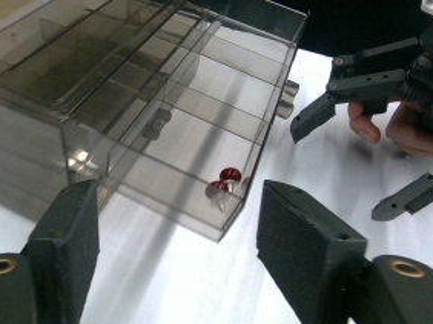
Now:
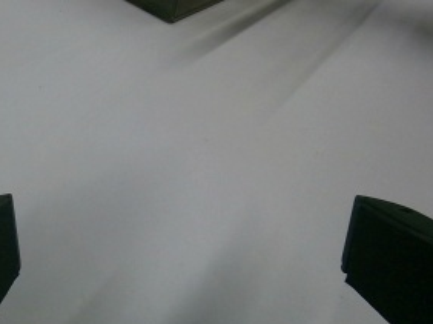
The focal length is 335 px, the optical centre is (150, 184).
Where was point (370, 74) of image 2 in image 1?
hidden
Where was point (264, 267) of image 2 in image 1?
out of view
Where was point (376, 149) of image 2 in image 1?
out of view
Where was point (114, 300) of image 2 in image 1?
out of view
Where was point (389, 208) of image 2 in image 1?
on the gripper
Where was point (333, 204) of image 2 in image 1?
out of view
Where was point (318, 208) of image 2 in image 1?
out of view
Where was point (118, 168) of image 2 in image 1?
out of view
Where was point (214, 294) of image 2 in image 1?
out of view
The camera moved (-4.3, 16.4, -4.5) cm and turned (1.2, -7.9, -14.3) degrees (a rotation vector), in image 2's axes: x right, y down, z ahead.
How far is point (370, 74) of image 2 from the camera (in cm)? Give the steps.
Match in image 1: hidden, so can't triangulate
Depth ≈ 27.5 cm
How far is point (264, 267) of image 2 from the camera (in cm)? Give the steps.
Match in image 1: out of view, so can't triangulate
Depth ≈ 15.2 cm
